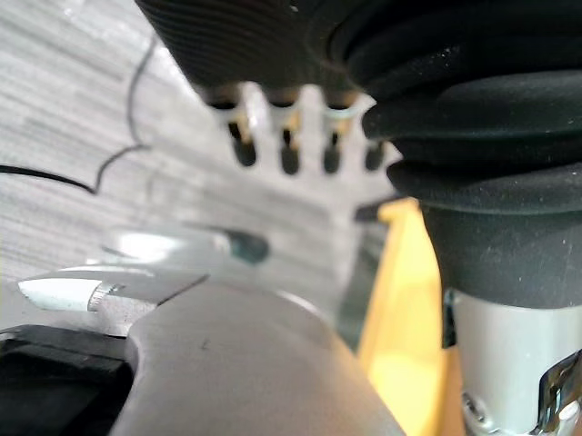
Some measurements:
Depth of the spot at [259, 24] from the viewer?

about 0.077 m

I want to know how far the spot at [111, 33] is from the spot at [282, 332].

about 0.631 m

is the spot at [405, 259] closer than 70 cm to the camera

yes

